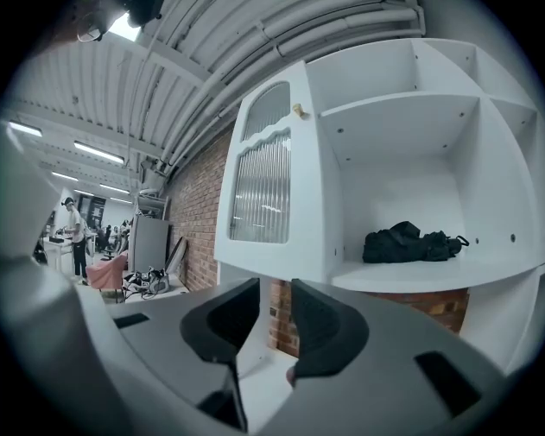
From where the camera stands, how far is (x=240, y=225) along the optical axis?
30.7 centimetres

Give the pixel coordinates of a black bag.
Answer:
[415, 242]

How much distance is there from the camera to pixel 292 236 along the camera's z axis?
205 mm

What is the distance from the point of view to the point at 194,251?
1.160 meters

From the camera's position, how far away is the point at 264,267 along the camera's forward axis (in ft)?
0.748

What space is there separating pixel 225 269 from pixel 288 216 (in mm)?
260

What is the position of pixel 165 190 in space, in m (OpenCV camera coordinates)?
(-2.915, -0.739, 2.954)

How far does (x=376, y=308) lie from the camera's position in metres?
0.048

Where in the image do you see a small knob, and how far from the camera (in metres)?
[298, 110], 0.219 metres

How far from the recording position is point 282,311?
0.534 meters

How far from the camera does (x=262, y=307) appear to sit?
0.463 meters

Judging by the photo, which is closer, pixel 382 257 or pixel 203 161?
pixel 382 257

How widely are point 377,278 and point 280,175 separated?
24.4 centimetres

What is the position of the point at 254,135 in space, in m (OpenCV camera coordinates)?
(-0.050, -0.225, 0.322)

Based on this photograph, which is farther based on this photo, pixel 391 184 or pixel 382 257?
pixel 391 184

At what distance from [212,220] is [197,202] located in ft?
1.487

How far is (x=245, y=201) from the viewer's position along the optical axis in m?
0.312

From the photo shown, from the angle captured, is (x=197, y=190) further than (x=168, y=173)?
No

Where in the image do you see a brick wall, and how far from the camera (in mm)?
(285, 316), 519 mm

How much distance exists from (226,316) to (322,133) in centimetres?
31.6

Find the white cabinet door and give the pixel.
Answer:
(263, 168)
